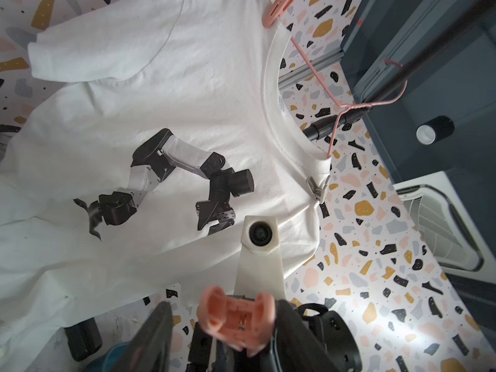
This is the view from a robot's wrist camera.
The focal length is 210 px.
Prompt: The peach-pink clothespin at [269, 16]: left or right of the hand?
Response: right

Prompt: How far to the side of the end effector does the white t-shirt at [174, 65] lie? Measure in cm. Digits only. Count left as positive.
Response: +7.2

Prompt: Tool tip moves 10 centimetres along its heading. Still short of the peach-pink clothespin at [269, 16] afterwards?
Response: yes

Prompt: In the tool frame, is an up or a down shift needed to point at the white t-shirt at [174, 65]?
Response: up

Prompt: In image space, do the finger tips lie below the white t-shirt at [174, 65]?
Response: yes

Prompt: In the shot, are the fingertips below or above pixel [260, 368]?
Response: above

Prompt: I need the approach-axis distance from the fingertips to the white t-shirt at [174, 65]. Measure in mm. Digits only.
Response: 277

